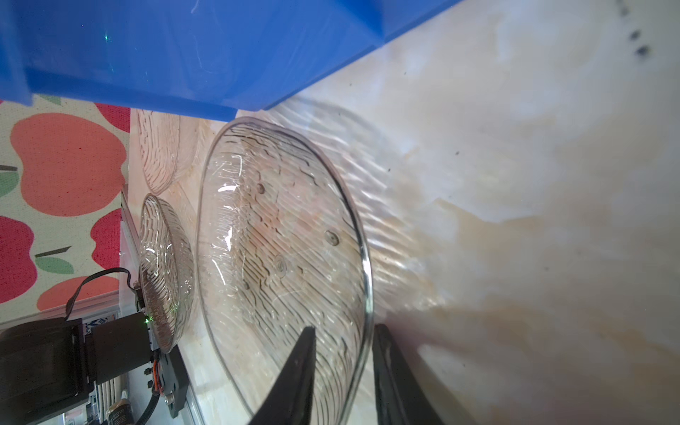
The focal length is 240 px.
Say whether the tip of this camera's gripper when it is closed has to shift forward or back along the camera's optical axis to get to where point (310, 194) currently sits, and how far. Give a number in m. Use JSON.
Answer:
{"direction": "forward", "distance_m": 0.024}

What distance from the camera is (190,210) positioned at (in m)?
0.232

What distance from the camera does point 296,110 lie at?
0.122 m

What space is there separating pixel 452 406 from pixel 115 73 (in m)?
0.158

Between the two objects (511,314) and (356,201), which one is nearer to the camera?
(511,314)

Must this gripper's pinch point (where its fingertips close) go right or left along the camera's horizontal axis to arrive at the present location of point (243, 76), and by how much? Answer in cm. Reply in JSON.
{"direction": "left", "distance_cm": 4.0}

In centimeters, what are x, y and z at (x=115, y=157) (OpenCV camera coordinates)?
(-44.2, -8.3, 46.1)

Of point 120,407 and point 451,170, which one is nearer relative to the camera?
point 451,170

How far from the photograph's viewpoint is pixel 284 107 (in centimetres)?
12.7

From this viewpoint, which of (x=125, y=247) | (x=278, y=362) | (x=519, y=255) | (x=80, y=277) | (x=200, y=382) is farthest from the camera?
(x=80, y=277)

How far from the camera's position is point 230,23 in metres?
0.070

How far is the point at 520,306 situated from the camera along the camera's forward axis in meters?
0.067

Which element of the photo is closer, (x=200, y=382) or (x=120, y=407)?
(x=200, y=382)

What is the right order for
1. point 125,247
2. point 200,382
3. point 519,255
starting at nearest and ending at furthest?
point 519,255 < point 200,382 < point 125,247

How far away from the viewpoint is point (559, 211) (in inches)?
2.37

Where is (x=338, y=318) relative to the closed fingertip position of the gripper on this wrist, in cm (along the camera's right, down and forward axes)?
(-0.1, 0.1, 1.8)

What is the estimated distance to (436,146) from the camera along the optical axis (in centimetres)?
7.8

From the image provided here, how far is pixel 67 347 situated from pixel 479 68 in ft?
1.394

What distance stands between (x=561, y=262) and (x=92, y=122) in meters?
0.625

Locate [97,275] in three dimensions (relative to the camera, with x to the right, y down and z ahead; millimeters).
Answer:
(-361, 100, 349)

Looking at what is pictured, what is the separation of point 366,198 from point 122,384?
2.505 ft

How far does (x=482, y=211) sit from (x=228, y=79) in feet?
0.347

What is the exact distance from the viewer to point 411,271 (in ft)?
0.286

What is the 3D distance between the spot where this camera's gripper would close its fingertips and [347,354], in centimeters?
2.0

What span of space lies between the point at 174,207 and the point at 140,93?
7.93 inches

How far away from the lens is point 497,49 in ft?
0.216

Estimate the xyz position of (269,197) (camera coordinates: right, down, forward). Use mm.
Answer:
(-44, -3, 140)
